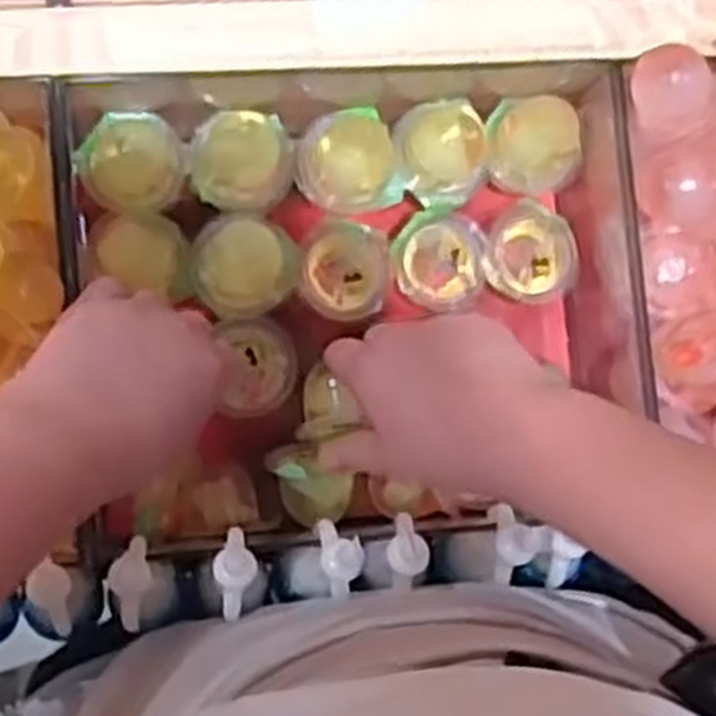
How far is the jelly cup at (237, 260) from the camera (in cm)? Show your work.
Edges: (190, 266), (297, 266)
True size ≈ 5.9 cm
Size in pixels = 297 - 190 = 107 px
Focal length ≈ 1070 px
Distance from the camera = focal length * true size / size in pixels = 1070 * 5.9 / 107 = 59.0 cm
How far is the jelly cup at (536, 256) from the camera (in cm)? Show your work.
Edges: (530, 198), (530, 303)
True size ≈ 6.2 cm
Size in pixels = 303 - 198 = 105 px
Distance from the camera = focal length * true size / size in pixels = 1070 * 6.2 / 105 = 63.2 cm
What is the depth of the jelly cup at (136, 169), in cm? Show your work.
Edges: (74, 162), (184, 162)
True size ≈ 6.0 cm
Size in pixels = 184 - 74 = 110 px
Distance from the camera = focal length * true size / size in pixels = 1070 * 6.0 / 110 = 58.4 cm
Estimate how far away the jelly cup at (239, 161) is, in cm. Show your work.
Edges: (187, 163), (292, 163)
True size ≈ 5.8 cm
Size in pixels = 292 - 187 = 105 px
Distance from the camera = focal length * true size / size in pixels = 1070 * 5.8 / 105 = 59.1 cm
